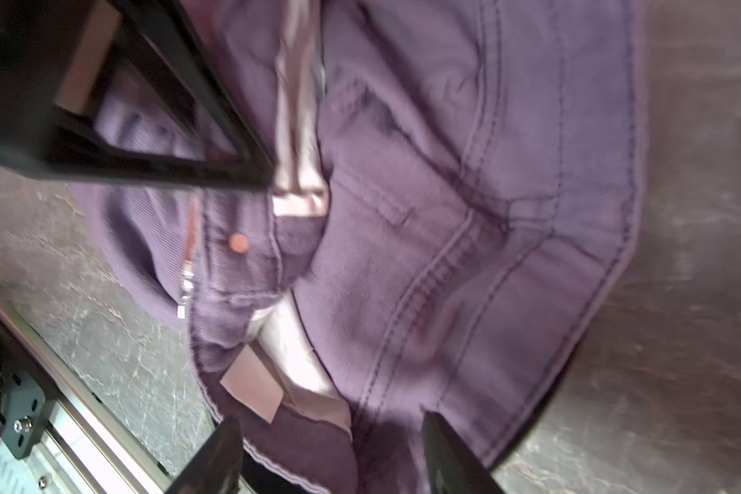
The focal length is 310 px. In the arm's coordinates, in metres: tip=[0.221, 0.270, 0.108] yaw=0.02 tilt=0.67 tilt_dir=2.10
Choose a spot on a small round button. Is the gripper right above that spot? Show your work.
Small round button: at (239, 243)
Where the gripper would land: (374, 389)
Offset right in the image ≈ -0.053 m
Offset up in the image ≈ 0.061 m
Image right, in the arm's axes = (cos(yaw), sin(yaw)) = (cos(0.02), sin(0.02)) = (1.000, 0.020)
Image up, in the arm's axes = (-sin(yaw), cos(yaw)) = (-0.020, 1.000)
Move = offset right * image right + offset up * image up = -0.053 * (1.000, 0.020) + 0.061 * (-0.020, 1.000) = (-0.054, 0.060) m
Target = tip + move = (0.221, 0.270) + (-0.054, 0.060) = (0.167, 0.330) m
Distance to move = sqrt((-0.054)^2 + 0.060^2) = 0.081 m
Lined up (within 0.02 m)? 0.081 >= 0.02, so no
